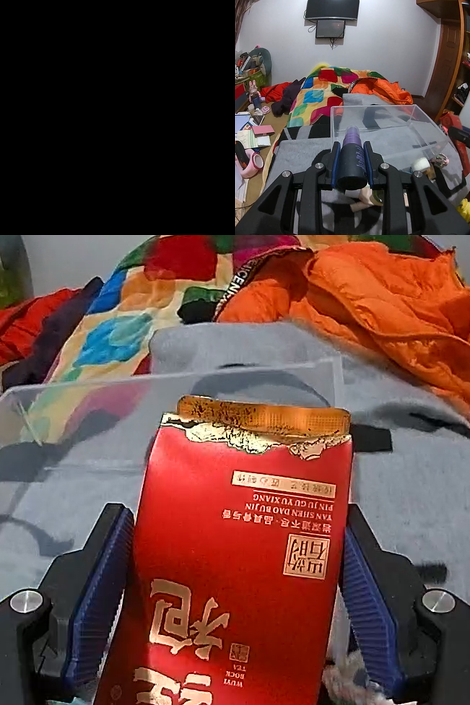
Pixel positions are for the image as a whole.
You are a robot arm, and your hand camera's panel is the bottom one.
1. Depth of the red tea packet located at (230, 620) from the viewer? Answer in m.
Roughly 0.103m.
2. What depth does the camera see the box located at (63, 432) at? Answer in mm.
Roughly 343mm.
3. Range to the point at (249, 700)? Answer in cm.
Roughly 9.5cm.
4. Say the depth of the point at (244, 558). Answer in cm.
Roughly 10.6cm.
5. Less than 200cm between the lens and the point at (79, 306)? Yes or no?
Yes.
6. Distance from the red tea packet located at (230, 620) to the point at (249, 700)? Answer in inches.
Roughly 0.8in.
